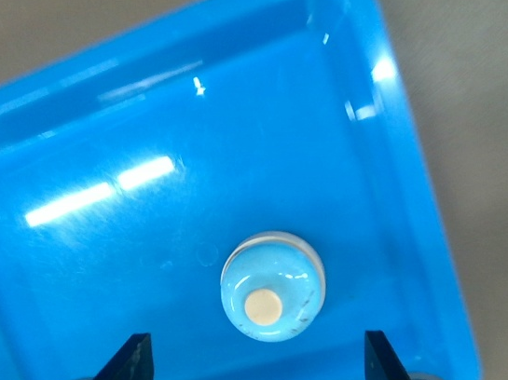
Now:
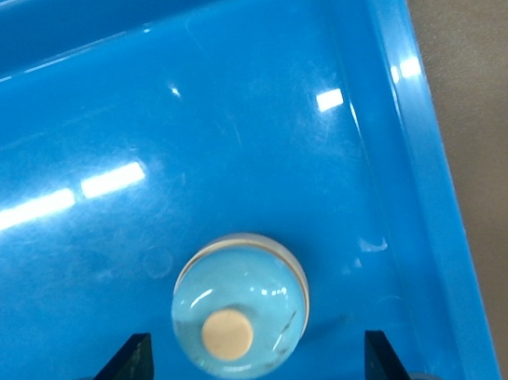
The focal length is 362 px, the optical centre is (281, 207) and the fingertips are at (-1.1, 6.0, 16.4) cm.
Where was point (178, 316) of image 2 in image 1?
[226, 294]
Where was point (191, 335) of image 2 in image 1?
[236, 308]
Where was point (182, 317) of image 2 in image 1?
[229, 295]
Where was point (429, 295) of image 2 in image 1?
[416, 277]
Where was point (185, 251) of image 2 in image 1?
[228, 245]
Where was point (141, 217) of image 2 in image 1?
[193, 219]
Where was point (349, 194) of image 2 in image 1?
[351, 191]
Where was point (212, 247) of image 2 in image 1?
[249, 243]
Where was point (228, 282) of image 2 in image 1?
[262, 269]
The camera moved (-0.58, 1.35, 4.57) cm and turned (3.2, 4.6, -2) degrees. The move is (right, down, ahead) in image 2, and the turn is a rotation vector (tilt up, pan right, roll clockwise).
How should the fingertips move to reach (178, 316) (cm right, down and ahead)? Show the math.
In image 1: (226, 294)
Lens distortion: small
Corrected for the turn = (226, 294) rotated by (-3.2, -4.6, 2) degrees = (191, 315)
Disparity in x = 191 - 178 = 13 px
Pixels from centre = 191 - 281 = -90 px
Depth = (focal length * move right - pixels from centre * move ahead) / disparity = (362 * (-0.58) - (-90) * 4.57) / 13 = (-209.96 - (-411.3)) / 13 = 201.34 / 13 = 15.5 cm
Right of the camera = (x - centre x) * depth / focal length = (178 - 281) * 15.5 / 362 = -4.4 cm
Down from the camera = (y - centre y) * depth / focal length = (316 - 207) * 15.5 / 362 = 4.7 cm
Offset = (right, down, depth) - fingertips = (-4.4, 4.7, 15.5) - (-1.1, 6.0, 16.4) = (-3.3, -1.3, -0.9) cm
Between the fingers? maybe
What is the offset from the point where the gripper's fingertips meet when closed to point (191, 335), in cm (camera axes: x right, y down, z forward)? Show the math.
In image 1: (236, 308)
Lens distortion: small, but the shift is too small to rely on once the turn is undone
Depth by eye ≈ 14.4 cm
Right of the camera = (x - centre x) * depth / focal length = (191 - 281) * 14.4 / 362 = -3.6 cm
Down from the camera = (y - centre y) * depth / focal length = (335 - 207) * 14.4 / 362 = 5.1 cm
Offset = (right, down, depth) - fingertips = (-3.6, 5.1, 14.4) - (-1.1, 6.0, 16.4) = (-2.5, -0.9, -2.0) cm
Between the fingers? maybe
